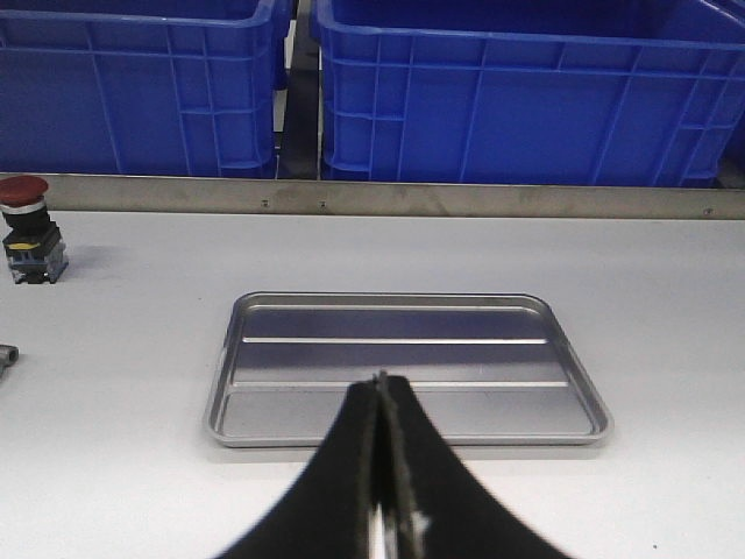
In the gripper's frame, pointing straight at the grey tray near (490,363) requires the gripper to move down.
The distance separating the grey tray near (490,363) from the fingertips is 28.5 cm.
